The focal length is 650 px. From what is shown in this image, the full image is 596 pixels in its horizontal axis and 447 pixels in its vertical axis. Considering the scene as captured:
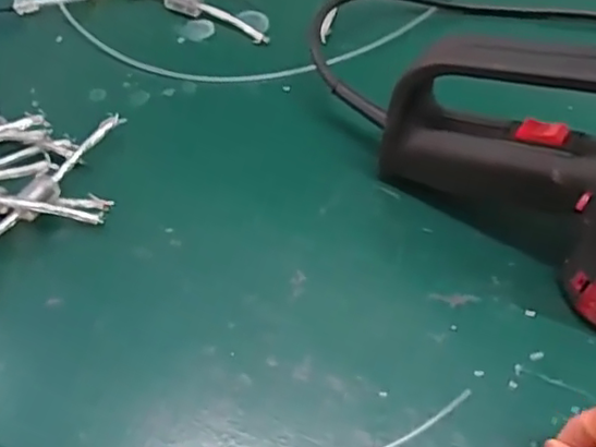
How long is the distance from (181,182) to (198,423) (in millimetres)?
150

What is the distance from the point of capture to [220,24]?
0.47 m

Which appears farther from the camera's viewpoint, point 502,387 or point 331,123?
point 331,123

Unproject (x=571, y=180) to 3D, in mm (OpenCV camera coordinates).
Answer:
(125, -18, 312)

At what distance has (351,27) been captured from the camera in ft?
1.56

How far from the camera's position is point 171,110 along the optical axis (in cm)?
42.5

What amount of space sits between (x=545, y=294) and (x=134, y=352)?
216mm

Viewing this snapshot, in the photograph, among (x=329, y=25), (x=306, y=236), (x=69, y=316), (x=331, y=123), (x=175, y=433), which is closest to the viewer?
(x=175, y=433)

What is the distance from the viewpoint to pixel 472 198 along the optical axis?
14.85 inches

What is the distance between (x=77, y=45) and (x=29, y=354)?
0.24 m

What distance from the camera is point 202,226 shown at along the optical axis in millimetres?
371

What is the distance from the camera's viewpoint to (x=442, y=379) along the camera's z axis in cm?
31.9

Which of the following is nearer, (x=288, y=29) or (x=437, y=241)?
(x=437, y=241)

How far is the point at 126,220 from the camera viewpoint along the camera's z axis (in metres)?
0.37

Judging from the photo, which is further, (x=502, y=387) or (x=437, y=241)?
(x=437, y=241)

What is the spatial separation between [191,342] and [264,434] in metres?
0.06

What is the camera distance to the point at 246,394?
1.025 ft

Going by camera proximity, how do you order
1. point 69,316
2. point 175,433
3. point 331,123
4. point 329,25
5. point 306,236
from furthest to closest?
1. point 329,25
2. point 331,123
3. point 306,236
4. point 69,316
5. point 175,433

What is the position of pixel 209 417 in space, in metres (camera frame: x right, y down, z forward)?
(-0.043, 0.095, 0.305)

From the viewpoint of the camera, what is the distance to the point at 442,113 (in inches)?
13.89

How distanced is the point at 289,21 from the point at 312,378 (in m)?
0.27

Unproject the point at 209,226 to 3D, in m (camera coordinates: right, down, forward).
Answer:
(-0.052, 0.003, 0.372)

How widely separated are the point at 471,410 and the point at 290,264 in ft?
0.39
